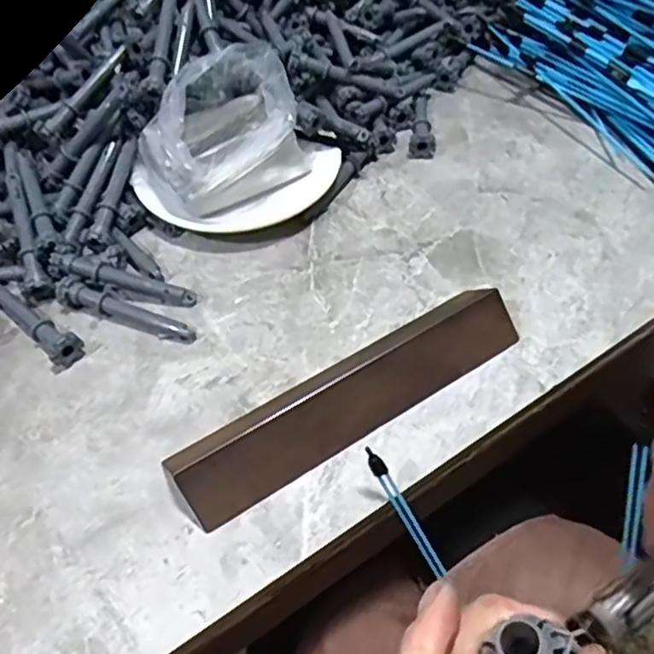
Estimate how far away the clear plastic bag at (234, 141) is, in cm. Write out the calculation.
Edges: (143, 162), (295, 99)
True size ≈ 12.0 cm
Size in the image = √((295 − 143)² + (162 − 99)²) = 165 px
Focal length ≈ 650 px
Distance from the camera = focal length × true size / size in the image = 650 × 12.0 / 165 = 47.3 cm
